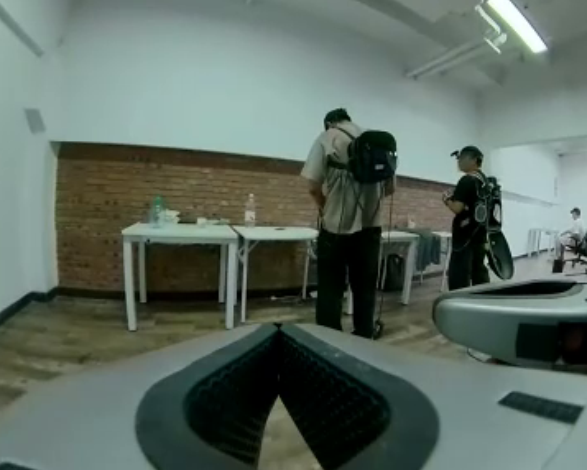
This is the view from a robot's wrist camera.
Is the spot at pixel x=153, y=232 out past 10 feet from the camera?
Answer: no
How far is the spot at pixel x=209, y=283 to the spot at pixel x=78, y=314? [feet] Tell me briefly.
Answer: Straight line: 4 feet.
Is the spot at pixel x=99, y=347 farther from the camera than the spot at pixel x=443, y=119, or is it the other way around? Tell me briefly.
Answer: The farther one is the spot at pixel x=443, y=119.
What distance separates the spot at pixel x=209, y=283 from the camera? [feet] Tell me briefly.
Answer: The depth is 8 feet.
Is the spot at pixel x=147, y=0 at less than 3 feet from the camera?
Answer: no
Estimate the camera's range to the spot at pixel x=217, y=286. [feet] Tell me briefly.
Answer: I'd say 8 feet.
how far is it the spot at pixel x=443, y=119 to the spot at pixel x=153, y=232
[feet] Tell me briefly.
Answer: Straight line: 13 feet.
